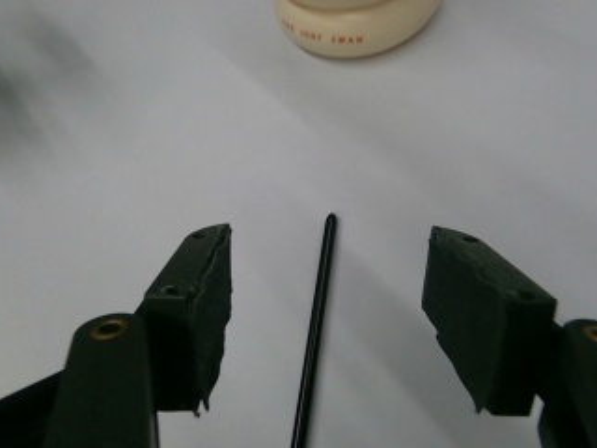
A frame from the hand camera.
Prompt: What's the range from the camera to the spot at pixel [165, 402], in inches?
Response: 2.9 inches

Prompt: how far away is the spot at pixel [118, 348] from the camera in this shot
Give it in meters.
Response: 0.062 meters

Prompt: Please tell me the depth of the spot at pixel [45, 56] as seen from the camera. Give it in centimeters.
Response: 32.2 centimeters

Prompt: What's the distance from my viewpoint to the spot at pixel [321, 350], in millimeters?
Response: 174 millimeters

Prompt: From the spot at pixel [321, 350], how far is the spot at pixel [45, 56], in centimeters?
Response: 32.3 centimeters

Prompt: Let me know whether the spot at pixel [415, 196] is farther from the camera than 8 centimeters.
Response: yes

